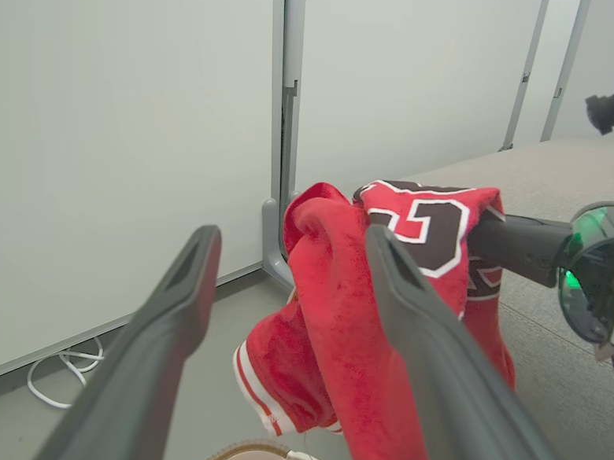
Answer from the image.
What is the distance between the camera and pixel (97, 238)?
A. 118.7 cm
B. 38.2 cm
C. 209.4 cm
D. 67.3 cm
D
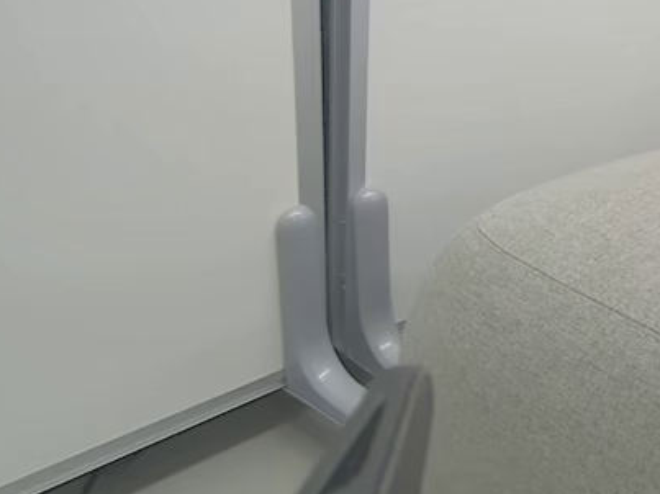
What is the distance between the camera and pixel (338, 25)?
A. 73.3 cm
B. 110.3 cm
A
